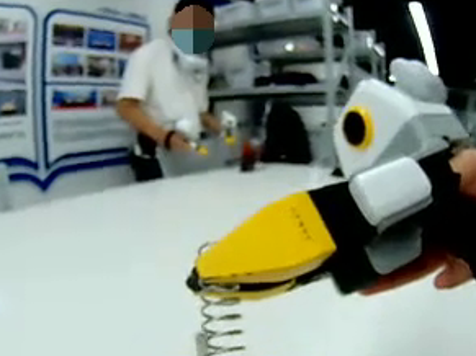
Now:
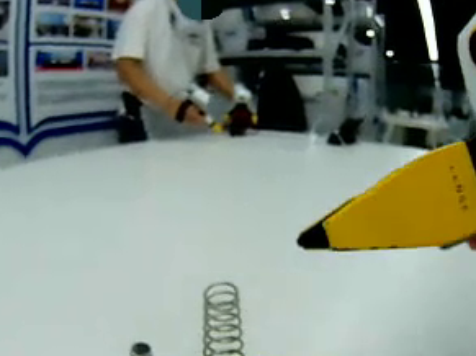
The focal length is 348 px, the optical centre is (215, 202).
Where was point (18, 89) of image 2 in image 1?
[36, 126]
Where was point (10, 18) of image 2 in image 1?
[27, 59]
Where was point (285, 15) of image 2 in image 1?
[290, 49]
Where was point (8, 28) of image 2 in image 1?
[26, 68]
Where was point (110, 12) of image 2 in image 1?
[121, 52]
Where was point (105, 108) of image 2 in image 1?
[118, 145]
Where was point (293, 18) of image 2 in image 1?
[297, 51]
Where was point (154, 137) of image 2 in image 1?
[169, 175]
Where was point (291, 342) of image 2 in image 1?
[300, 340]
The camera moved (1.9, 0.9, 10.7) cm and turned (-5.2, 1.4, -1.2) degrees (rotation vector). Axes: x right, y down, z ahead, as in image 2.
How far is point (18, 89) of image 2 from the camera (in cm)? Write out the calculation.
In image 1: (36, 126)
Lens distortion: too large to triangulate
Depth by eye ≈ 184.8 cm
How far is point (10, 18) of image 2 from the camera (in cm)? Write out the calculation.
In image 1: (27, 59)
Lens distortion: too large to triangulate
Depth by eye ≈ 165.0 cm
